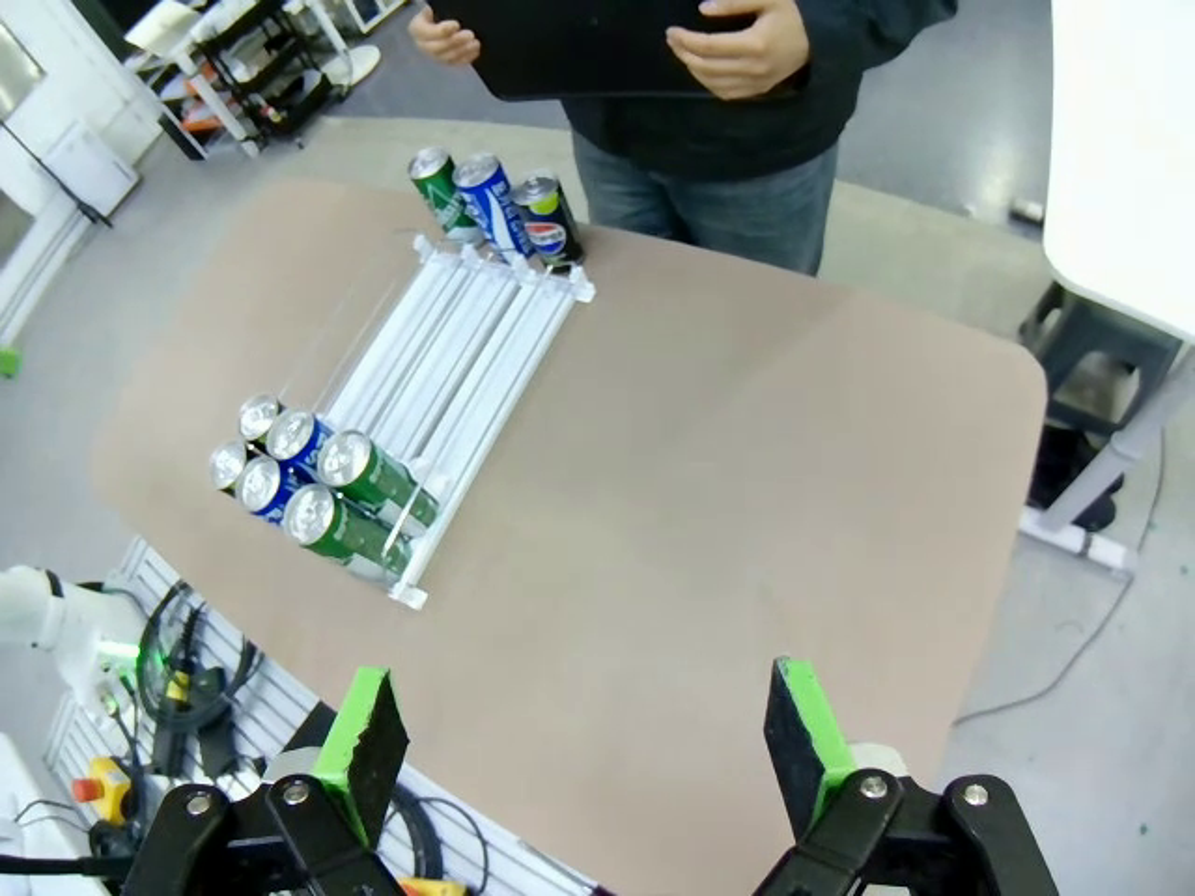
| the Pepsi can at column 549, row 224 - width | 48 mm |
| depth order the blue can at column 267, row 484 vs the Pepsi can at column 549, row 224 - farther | The Pepsi can |
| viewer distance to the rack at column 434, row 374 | 715 mm |
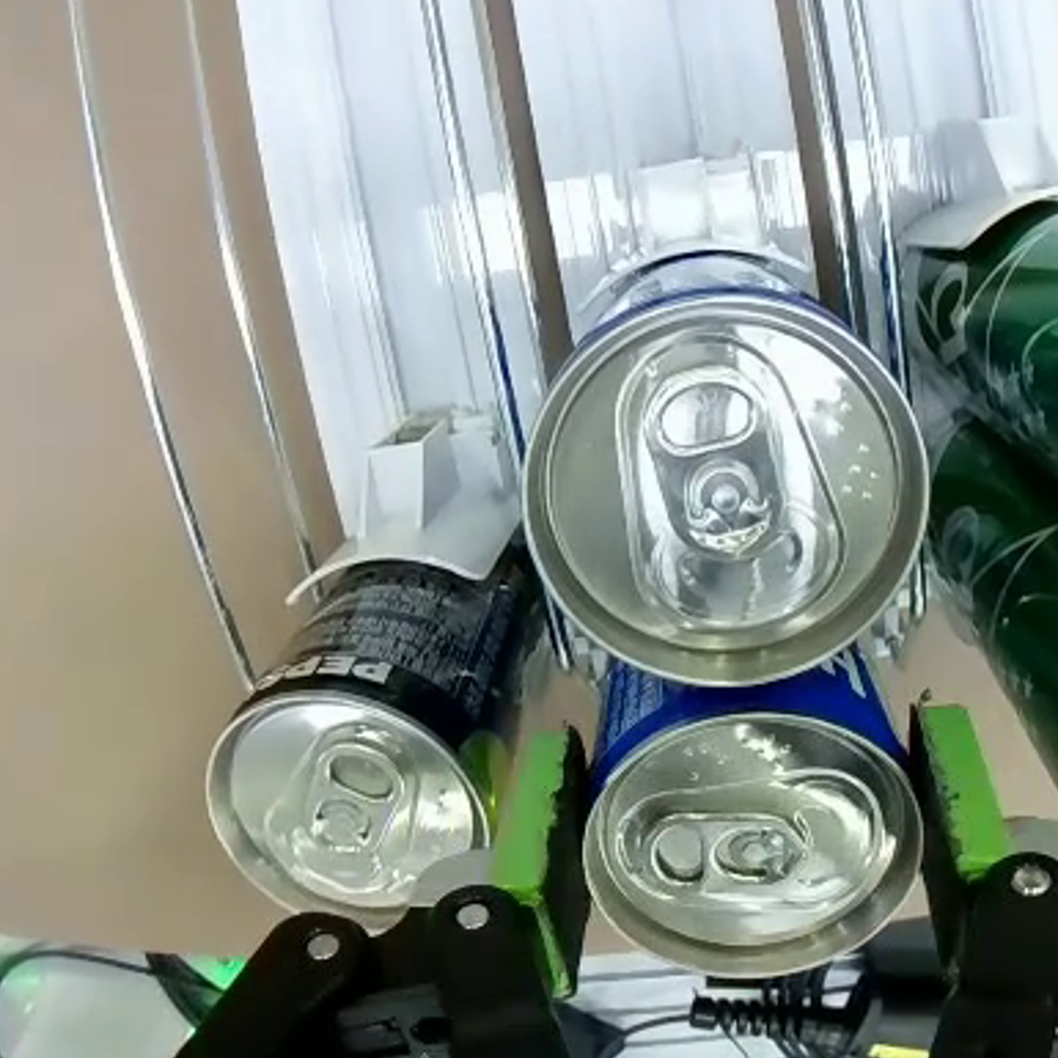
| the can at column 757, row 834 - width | 46 mm |
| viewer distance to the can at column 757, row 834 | 133 mm |
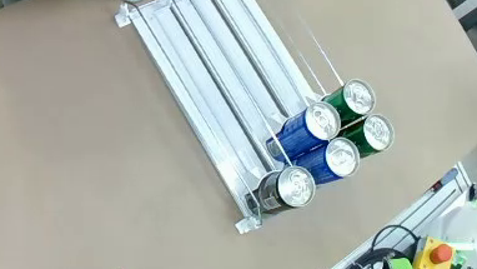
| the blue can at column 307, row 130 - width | 48 mm |
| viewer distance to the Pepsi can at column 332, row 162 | 566 mm |
